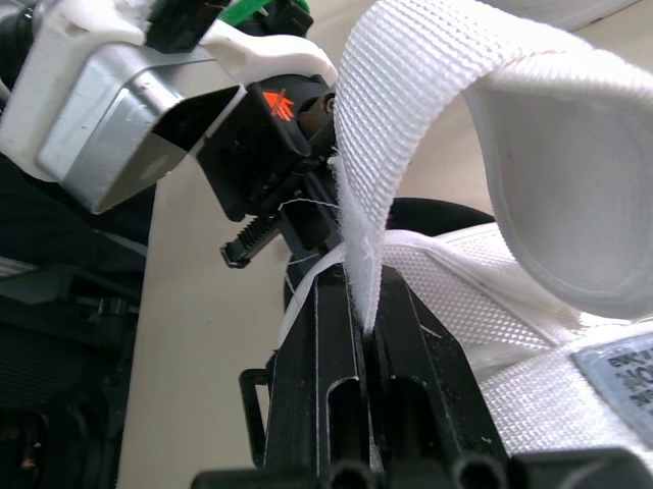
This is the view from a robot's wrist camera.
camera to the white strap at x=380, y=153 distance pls 6.2 cm
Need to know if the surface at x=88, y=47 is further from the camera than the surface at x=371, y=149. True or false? True
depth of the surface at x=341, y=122 6.9 cm
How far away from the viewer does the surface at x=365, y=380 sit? 6.2 cm
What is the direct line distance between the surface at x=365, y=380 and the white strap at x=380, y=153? 3.6 cm
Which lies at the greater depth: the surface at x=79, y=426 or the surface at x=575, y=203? The surface at x=79, y=426
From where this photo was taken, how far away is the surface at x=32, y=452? 27.4 cm
